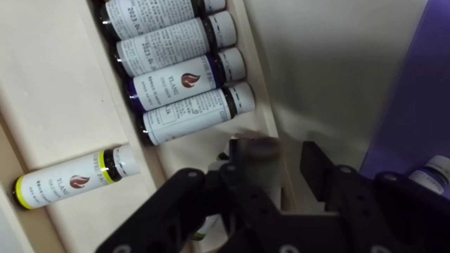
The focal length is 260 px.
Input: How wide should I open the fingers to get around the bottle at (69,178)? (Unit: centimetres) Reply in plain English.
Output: Measured across, the bottle at (69,178) comes to 2.2 centimetres.
